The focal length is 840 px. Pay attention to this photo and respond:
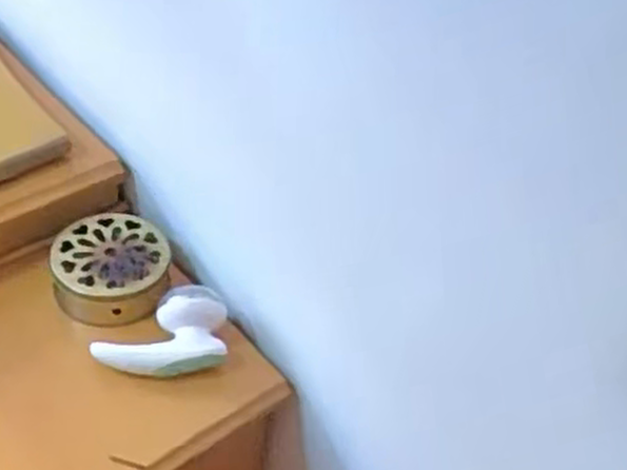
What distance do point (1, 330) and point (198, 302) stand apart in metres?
0.26

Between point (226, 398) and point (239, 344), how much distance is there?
72 millimetres

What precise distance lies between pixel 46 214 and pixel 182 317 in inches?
9.33

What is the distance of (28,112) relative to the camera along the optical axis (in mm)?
1216

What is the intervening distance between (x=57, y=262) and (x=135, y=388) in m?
0.18

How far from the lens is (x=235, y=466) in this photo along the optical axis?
4.065 ft

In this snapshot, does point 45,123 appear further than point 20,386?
Yes

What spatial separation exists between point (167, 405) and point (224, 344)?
94 millimetres

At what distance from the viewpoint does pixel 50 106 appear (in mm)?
1184

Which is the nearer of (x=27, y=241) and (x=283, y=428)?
(x=27, y=241)

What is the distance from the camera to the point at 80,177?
1.07 meters

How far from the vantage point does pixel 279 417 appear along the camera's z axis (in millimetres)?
1222

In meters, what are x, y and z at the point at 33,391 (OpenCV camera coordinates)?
(-0.324, 0.181, 0.967)

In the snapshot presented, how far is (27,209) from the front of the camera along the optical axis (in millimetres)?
1038

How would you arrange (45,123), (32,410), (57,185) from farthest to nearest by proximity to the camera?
(45,123), (57,185), (32,410)

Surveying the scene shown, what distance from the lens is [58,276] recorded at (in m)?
0.99

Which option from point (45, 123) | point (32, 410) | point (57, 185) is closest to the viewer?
point (32, 410)

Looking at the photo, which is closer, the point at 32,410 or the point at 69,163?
the point at 32,410

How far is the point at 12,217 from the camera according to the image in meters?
1.03

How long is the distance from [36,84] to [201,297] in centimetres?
45.4

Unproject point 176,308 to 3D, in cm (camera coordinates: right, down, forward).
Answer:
(-15.7, 8.4, 96.1)

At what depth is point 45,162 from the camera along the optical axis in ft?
3.43

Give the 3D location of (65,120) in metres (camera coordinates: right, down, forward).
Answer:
(-0.348, -0.161, 1.178)
